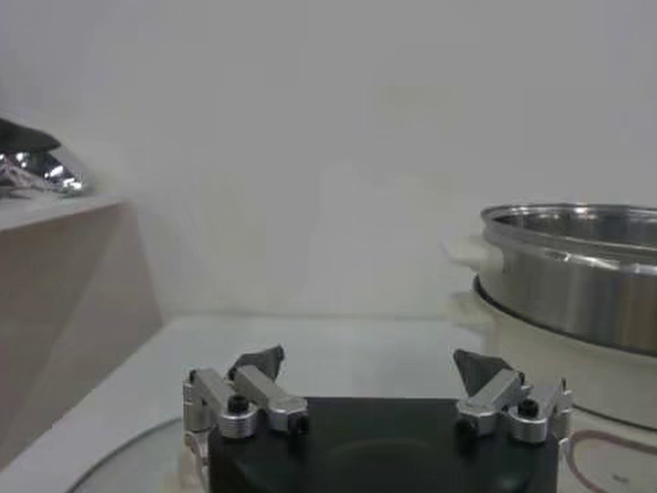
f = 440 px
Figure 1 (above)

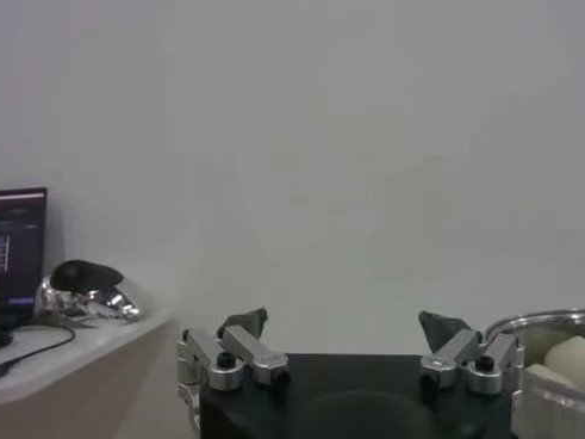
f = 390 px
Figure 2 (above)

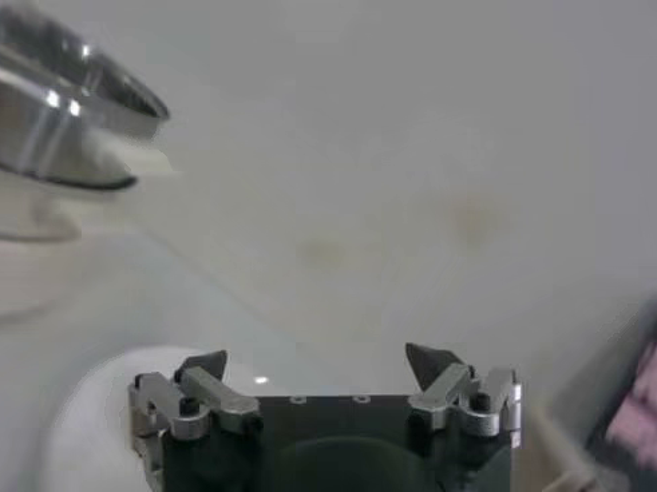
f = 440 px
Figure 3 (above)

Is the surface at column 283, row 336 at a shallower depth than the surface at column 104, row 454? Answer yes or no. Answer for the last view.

No

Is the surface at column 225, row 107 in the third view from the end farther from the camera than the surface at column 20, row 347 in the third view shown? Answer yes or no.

Yes

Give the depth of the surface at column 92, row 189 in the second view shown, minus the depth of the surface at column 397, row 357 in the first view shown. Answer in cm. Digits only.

20.5

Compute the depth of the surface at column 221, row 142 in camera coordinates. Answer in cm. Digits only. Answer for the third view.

65.4

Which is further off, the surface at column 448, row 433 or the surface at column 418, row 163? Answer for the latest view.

surface at column 418, row 163

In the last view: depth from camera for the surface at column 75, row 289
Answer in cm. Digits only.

42.8

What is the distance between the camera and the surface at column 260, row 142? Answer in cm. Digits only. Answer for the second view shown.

73.2

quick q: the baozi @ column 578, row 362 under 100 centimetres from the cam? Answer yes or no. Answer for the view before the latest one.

Yes

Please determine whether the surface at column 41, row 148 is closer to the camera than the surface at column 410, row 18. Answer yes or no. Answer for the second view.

No

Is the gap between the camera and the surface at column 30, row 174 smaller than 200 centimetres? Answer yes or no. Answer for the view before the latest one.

Yes

